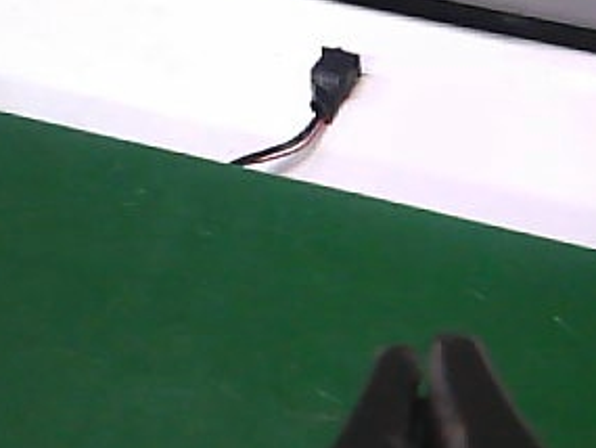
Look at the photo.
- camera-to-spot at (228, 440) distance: 336 millimetres.
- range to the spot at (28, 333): 368 millimetres.
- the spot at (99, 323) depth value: 367 millimetres.
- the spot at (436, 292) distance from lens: 359 millimetres.
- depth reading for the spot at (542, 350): 342 millimetres.
